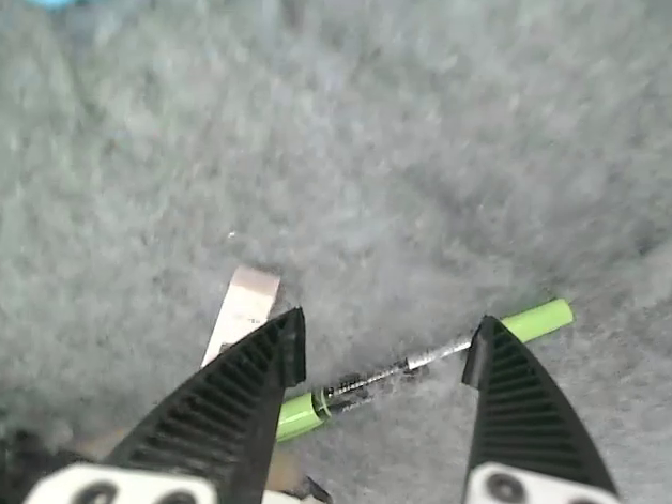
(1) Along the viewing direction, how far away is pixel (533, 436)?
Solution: 86mm
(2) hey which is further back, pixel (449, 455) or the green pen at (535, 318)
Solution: Pixel (449, 455)
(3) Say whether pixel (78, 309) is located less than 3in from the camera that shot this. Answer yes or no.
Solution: No
